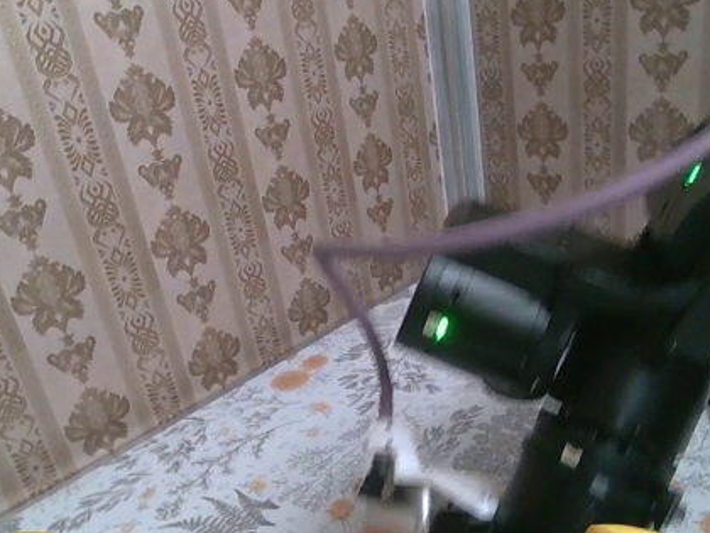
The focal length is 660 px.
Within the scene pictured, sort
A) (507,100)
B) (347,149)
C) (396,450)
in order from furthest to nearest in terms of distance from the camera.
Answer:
(507,100) > (347,149) > (396,450)

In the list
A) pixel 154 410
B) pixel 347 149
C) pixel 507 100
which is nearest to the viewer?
pixel 154 410

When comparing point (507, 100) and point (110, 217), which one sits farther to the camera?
point (507, 100)

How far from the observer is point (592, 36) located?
75.7 centimetres

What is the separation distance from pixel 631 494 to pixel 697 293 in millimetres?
82

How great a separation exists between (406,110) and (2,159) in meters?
0.50

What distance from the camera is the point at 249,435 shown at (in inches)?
23.63

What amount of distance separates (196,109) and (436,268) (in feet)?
1.51

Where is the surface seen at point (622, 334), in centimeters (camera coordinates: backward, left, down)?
(-26.2, -10.4, 2.7)

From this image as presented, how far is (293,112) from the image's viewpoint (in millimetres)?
741

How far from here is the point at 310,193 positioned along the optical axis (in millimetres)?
773

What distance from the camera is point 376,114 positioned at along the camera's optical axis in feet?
2.72

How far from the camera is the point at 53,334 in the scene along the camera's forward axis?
1.910ft

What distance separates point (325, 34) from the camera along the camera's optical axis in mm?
755

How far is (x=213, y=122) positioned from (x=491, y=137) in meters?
0.39

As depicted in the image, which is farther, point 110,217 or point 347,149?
point 347,149

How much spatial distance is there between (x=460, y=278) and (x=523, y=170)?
0.65 m

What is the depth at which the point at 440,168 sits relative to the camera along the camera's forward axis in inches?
36.54

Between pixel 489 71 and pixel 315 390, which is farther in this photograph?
pixel 489 71

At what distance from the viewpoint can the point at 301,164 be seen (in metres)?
0.76

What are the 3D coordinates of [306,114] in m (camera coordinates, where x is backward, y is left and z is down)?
(-0.753, 0.055, -0.170)

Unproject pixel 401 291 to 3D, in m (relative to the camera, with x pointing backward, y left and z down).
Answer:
(-0.843, -0.058, 0.033)

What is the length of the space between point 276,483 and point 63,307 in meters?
0.25
